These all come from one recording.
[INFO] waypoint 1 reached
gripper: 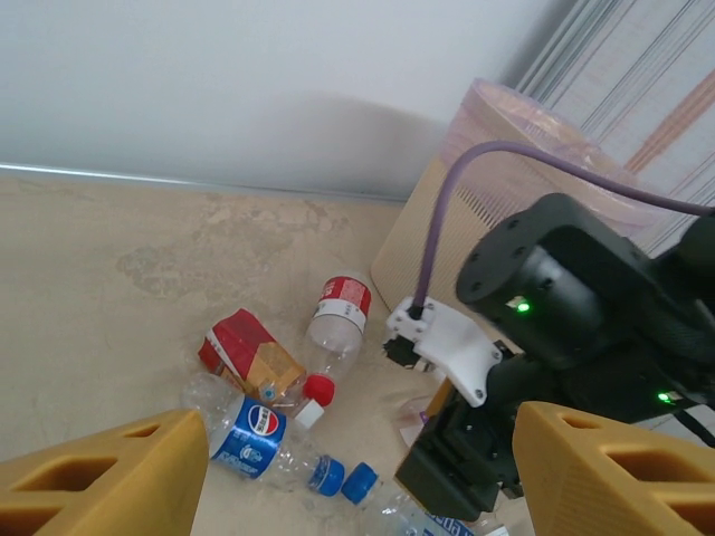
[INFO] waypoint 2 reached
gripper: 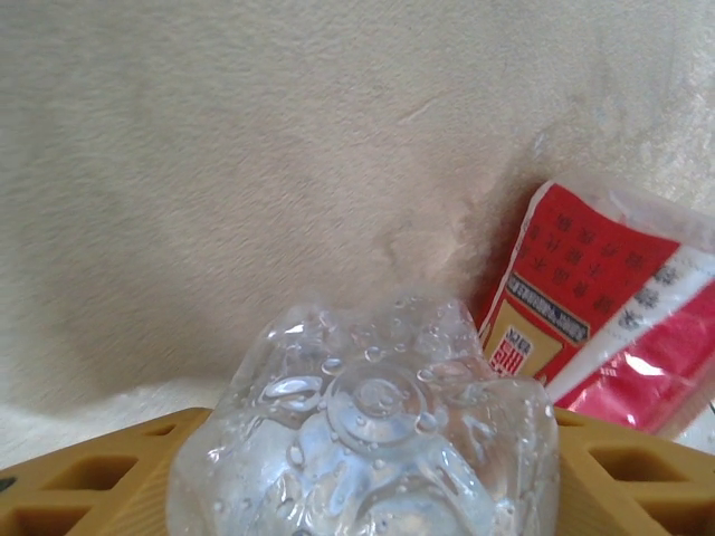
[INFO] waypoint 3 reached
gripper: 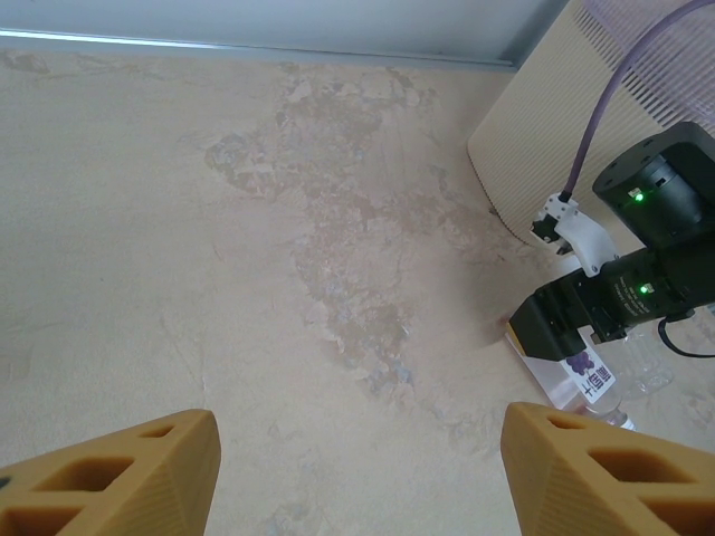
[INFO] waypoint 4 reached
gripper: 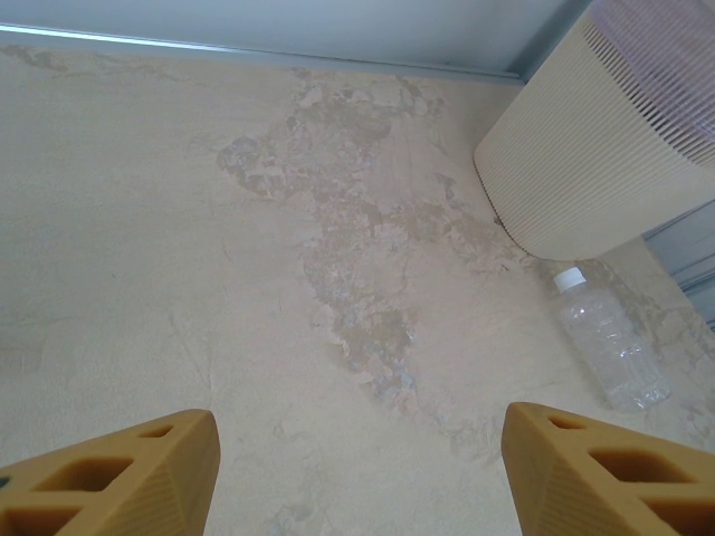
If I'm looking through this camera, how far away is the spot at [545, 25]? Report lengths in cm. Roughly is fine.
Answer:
Approximately 82 cm
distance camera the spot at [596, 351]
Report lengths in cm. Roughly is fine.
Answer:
Approximately 49 cm
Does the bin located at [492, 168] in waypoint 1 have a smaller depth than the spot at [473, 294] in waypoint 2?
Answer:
No
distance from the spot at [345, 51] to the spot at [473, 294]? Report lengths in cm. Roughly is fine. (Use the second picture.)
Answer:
Approximately 9 cm
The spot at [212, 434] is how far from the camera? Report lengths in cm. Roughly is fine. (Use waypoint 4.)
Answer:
Approximately 9 cm
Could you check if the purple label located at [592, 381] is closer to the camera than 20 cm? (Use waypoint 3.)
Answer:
No
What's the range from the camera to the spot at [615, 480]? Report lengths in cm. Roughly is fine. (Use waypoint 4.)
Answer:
Approximately 6 cm
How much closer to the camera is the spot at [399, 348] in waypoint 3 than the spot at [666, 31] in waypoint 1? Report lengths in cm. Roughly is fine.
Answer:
29 cm
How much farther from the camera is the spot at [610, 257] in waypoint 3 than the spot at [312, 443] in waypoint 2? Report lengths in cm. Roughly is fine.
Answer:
32 cm
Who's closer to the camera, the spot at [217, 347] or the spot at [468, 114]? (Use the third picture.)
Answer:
The spot at [217, 347]
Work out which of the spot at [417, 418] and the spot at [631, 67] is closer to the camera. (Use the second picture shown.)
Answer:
The spot at [417, 418]
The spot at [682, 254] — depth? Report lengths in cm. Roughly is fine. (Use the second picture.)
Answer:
Approximately 9 cm
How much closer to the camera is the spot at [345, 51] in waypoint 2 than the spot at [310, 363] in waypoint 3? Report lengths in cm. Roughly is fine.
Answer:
27 cm
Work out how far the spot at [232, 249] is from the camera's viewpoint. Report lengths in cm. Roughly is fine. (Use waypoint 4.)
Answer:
Approximately 38 cm
